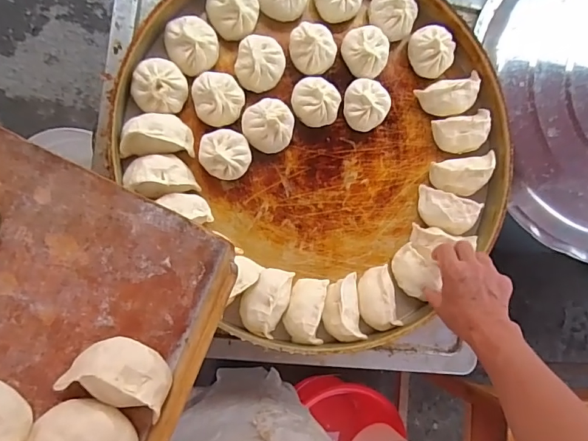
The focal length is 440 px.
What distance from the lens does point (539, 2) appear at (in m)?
0.716

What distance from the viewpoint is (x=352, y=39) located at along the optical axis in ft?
2.042

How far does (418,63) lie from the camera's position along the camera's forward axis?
0.655m

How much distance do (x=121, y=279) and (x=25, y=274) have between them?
0.252 feet

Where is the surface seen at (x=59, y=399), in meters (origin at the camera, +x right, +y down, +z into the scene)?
(-0.205, 0.158, 0.380)

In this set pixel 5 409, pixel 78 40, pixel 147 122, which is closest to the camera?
pixel 5 409

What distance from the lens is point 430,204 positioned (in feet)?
2.094

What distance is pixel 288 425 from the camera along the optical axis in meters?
0.535

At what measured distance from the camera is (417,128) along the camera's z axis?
671mm

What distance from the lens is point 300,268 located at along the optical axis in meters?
0.625

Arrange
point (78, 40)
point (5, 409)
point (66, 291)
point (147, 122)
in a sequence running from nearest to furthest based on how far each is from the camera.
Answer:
1. point (5, 409)
2. point (66, 291)
3. point (147, 122)
4. point (78, 40)

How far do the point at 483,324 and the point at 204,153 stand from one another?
0.403 meters

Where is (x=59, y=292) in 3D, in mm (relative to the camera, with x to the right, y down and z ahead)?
(-207, 65, 391)

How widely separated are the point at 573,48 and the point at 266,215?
1.817ft

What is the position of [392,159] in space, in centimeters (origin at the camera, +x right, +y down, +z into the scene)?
(14.7, -8.9, 66.1)

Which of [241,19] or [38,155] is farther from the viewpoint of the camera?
[241,19]

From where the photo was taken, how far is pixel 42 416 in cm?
36.3

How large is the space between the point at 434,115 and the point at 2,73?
1.160m

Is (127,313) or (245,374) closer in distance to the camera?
(127,313)

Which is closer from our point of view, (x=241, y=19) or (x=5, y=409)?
(x=5, y=409)

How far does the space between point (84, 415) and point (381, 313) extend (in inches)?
14.79

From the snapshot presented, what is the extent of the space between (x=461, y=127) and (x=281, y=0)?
0.993ft

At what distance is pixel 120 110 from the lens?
0.576 m
